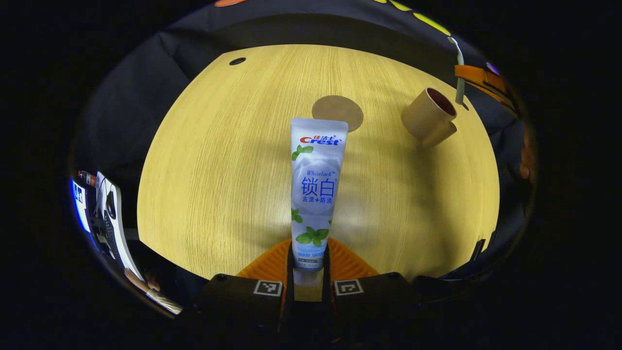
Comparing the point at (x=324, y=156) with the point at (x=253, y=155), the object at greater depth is the point at (x=253, y=155).
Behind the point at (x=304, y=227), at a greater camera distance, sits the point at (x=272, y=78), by 179 millimeters.
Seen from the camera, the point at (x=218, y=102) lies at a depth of 268 millimeters.
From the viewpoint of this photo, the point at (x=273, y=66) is 300 millimeters away.
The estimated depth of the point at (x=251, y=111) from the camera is 256 millimeters.
